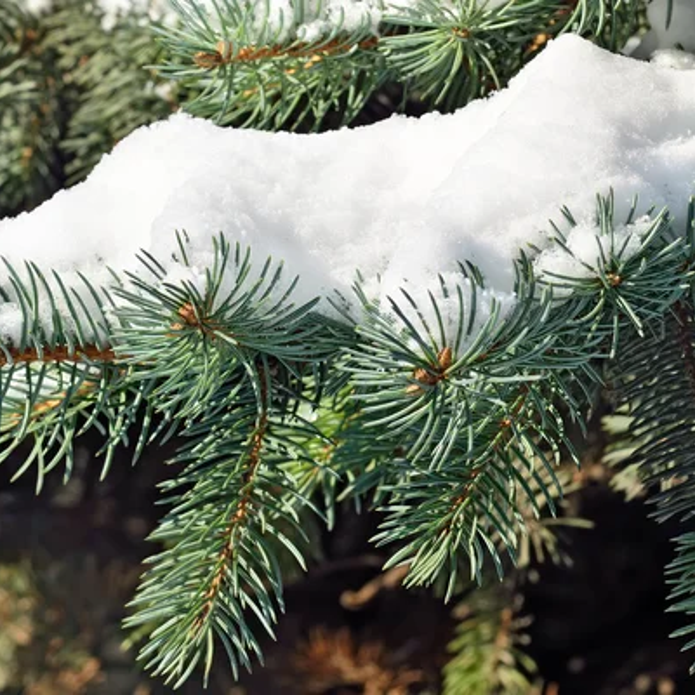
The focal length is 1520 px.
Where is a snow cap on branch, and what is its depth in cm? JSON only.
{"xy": [350, 190], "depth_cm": 49.8}
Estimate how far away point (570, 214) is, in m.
0.460
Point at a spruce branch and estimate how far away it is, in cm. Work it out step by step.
Pixel: (225, 536)
Endpoints: (183, 681), (266, 369)
Size in pixels = √((266 - 183)² + (681 - 369)²) = 323 px
Actual size ≈ 10.7 cm
Distance = focal length × actual size / size in pixels = 1520 × 10.7 / 323 = 50.4 cm
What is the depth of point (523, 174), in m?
0.468
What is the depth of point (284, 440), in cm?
50.8
